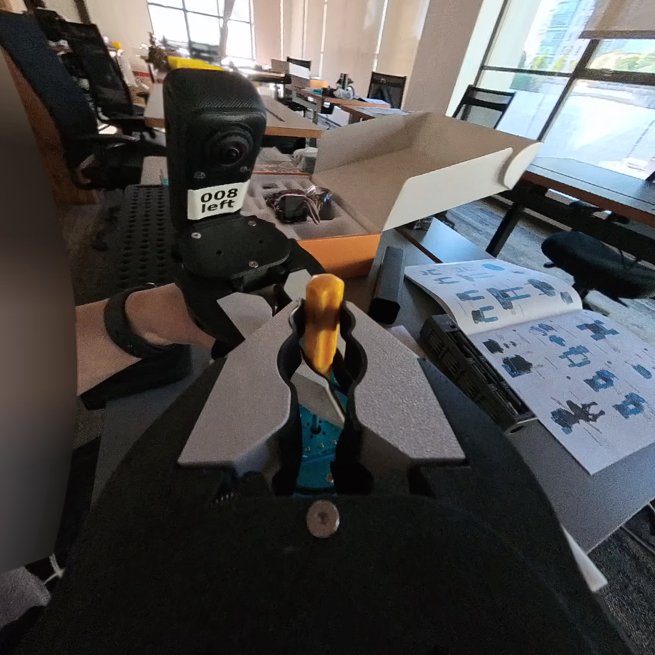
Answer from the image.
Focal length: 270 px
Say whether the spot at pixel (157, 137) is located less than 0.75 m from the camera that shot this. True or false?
False
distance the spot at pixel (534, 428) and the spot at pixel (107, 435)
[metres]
0.458 m
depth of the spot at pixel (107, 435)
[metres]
0.261 m
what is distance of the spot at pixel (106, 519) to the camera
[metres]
0.054 m
